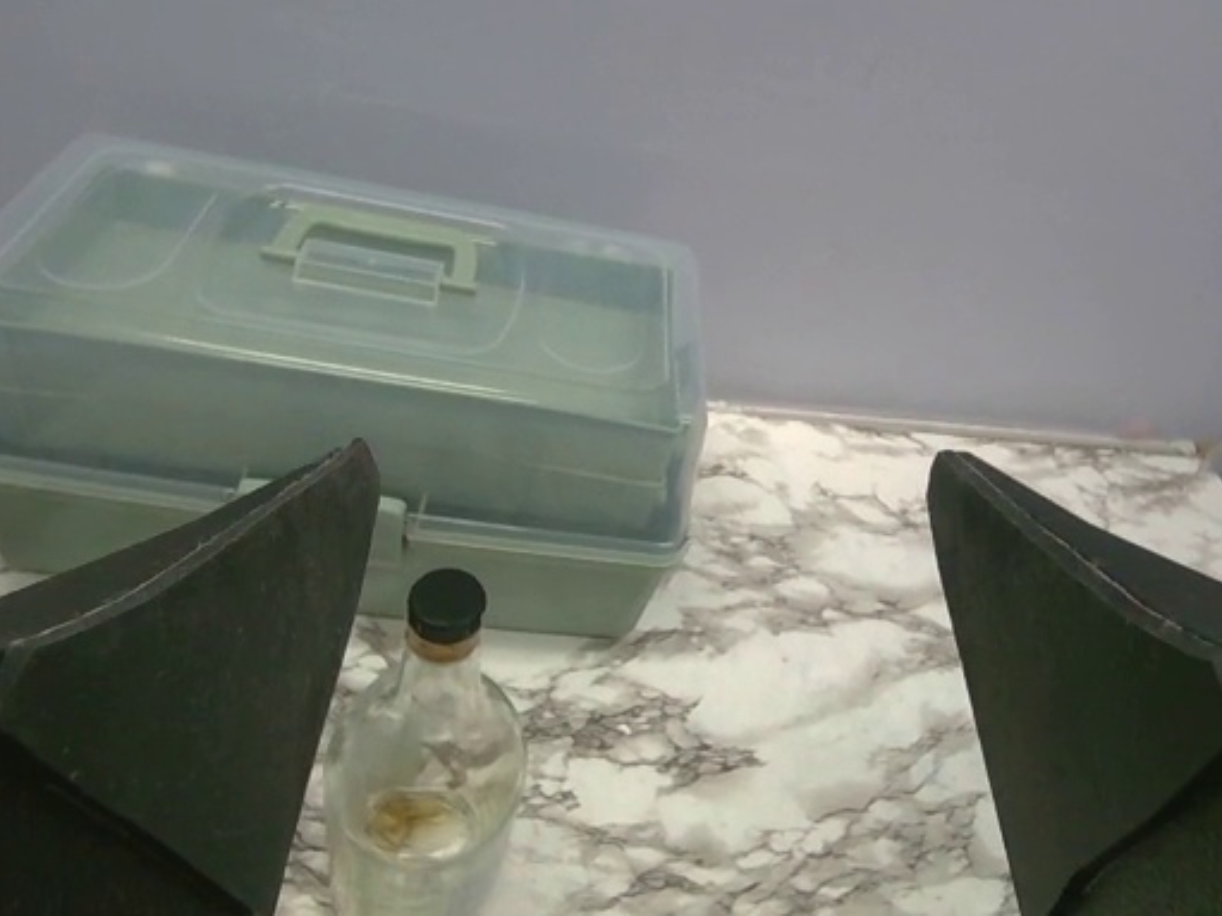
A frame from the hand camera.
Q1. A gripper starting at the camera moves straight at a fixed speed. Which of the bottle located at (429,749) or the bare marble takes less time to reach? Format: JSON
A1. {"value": "the bottle"}

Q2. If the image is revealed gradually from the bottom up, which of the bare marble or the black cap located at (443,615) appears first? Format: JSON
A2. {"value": "the bare marble"}

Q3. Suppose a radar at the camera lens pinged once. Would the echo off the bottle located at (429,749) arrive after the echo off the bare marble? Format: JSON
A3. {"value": "no"}

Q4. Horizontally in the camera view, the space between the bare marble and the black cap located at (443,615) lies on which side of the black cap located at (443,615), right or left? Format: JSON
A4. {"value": "right"}

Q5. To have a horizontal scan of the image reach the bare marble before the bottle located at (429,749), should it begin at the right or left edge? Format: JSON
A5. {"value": "right"}

